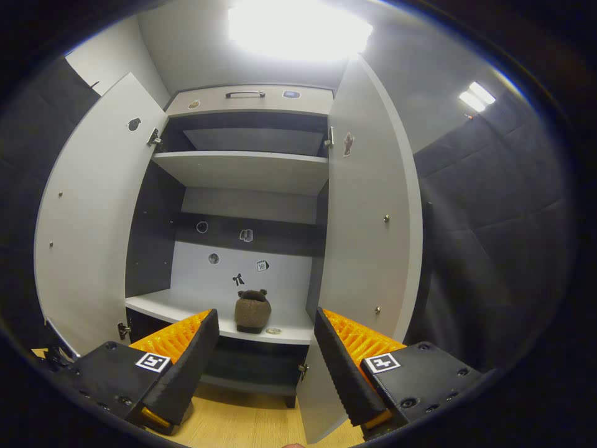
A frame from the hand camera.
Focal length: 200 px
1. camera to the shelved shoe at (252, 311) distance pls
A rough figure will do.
approximately 15 inches
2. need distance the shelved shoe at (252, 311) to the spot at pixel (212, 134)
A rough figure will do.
approximately 23 inches
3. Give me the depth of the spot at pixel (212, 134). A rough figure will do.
approximately 21 inches
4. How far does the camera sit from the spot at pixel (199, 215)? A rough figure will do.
approximately 25 inches
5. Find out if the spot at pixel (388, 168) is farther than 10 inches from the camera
no
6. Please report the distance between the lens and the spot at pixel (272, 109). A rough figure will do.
approximately 18 inches
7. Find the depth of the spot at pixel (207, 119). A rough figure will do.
approximately 18 inches
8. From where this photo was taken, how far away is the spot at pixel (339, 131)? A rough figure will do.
approximately 14 inches
